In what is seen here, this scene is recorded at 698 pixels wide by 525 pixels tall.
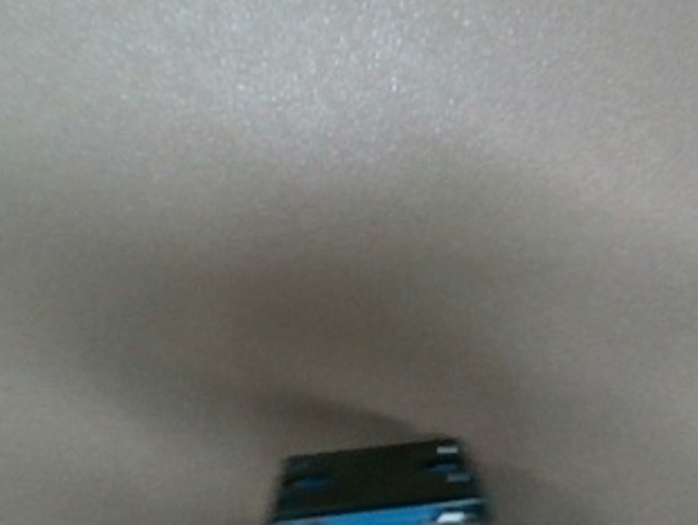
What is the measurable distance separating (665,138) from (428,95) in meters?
0.04

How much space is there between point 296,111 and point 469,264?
0.04 meters

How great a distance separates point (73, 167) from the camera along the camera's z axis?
0.15 m

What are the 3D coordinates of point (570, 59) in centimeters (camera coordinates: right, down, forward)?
(3.9, -3.6, 15.2)

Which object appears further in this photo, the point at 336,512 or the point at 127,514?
the point at 127,514

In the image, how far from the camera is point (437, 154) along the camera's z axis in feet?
0.51

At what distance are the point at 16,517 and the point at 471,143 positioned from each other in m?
0.10

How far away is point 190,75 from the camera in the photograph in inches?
5.98

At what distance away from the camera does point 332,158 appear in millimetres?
154

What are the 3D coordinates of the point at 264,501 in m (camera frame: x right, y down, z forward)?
(-0.015, 0.044, 0.162)

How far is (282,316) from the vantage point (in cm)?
15.8

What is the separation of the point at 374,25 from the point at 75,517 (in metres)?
0.10

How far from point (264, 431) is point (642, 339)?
2.83 inches

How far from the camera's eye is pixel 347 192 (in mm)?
155

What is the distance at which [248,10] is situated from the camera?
0.15 meters

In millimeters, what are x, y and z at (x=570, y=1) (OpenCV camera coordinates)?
(39, -46, 150)

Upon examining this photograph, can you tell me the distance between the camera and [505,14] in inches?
5.93

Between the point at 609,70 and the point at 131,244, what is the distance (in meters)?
0.09

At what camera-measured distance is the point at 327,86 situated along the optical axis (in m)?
0.15

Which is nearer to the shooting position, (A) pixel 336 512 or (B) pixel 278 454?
(A) pixel 336 512
